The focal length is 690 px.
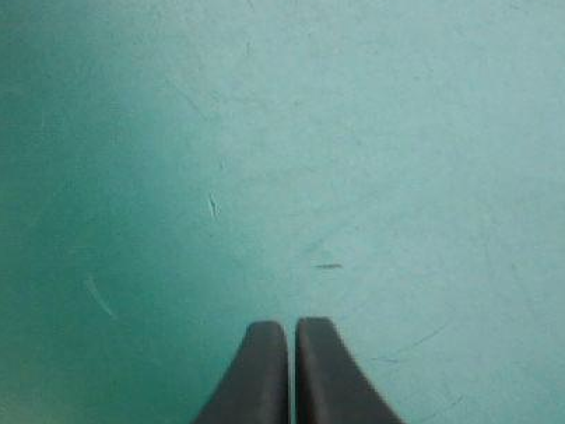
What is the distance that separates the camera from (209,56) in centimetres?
28.8

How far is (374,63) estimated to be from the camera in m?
0.285

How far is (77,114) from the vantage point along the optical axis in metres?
0.283

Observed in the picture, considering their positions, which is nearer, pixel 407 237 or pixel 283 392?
pixel 283 392

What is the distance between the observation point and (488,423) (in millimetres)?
247

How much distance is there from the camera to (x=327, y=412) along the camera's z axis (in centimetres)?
8.7

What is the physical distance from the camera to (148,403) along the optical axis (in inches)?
9.93

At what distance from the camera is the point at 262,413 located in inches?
3.42

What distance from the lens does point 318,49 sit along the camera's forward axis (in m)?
0.287

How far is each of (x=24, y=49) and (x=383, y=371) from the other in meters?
0.197

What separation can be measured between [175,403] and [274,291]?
2.11 inches

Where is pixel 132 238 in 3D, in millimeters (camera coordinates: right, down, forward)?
(-58, 10, 269)

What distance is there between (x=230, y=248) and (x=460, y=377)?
9.7 centimetres

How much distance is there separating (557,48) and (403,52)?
0.063 metres

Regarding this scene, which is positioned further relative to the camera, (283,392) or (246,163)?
(246,163)

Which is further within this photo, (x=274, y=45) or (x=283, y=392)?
(x=274, y=45)

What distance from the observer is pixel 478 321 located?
0.840 ft

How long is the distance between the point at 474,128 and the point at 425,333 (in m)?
0.084

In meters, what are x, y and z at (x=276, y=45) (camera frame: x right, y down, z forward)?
(-0.003, -0.070, 0.289)

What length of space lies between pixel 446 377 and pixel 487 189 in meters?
0.073

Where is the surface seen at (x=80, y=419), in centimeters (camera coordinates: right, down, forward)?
(-7.2, 7.4, 25.2)
